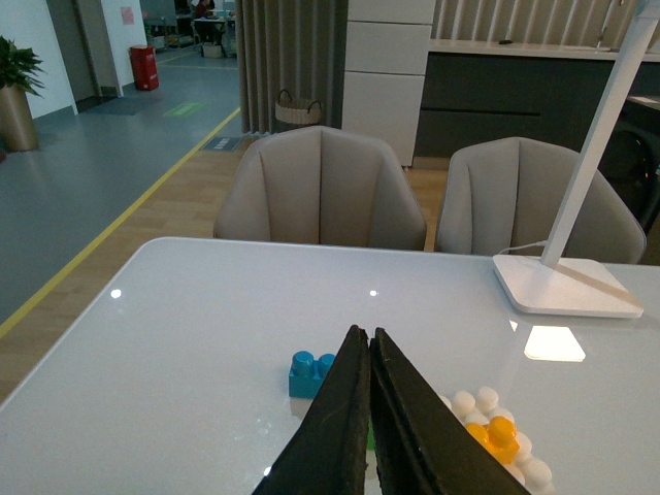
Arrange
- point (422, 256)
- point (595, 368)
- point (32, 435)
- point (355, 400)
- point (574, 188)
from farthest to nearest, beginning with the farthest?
point (422, 256) > point (574, 188) > point (595, 368) > point (32, 435) > point (355, 400)

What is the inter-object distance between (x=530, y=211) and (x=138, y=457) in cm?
90.2

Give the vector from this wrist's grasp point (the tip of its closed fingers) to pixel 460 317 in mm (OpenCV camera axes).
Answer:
(208, 85, 578)

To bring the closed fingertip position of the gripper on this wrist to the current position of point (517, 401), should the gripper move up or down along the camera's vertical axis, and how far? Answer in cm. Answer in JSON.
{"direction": "down", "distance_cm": 17.0}

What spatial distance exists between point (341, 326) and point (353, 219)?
374 mm

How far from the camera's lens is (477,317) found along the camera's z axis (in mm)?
682

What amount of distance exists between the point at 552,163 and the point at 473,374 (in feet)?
2.005

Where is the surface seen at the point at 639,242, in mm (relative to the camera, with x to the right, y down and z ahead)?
(675, -21, 885)

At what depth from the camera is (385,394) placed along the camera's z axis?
0.078m

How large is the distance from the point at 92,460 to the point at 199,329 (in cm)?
22.3

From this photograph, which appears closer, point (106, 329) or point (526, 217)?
point (106, 329)

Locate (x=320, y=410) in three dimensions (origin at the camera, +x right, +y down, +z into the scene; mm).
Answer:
(-2, 27, 70)

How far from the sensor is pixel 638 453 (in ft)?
1.539

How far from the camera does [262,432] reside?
1.559ft

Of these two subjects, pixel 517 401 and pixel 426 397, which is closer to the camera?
pixel 426 397

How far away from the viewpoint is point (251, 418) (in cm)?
49.1

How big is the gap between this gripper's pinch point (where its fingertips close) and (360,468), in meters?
0.040

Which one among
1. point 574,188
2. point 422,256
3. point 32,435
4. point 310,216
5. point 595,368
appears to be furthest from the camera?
point 310,216

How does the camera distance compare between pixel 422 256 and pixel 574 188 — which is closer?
pixel 574 188

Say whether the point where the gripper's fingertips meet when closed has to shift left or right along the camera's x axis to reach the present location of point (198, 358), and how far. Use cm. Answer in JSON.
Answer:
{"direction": "left", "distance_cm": 19.1}

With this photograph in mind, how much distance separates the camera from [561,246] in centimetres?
75.0

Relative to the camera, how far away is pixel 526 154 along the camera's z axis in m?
0.951

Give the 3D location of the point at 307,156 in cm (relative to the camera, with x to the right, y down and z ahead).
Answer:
(-4.9, -22.2, 94.7)

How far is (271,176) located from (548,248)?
1.948 feet

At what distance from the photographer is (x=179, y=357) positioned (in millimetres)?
575

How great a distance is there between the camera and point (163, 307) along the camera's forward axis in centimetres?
67.1

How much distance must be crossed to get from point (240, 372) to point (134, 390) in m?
0.135
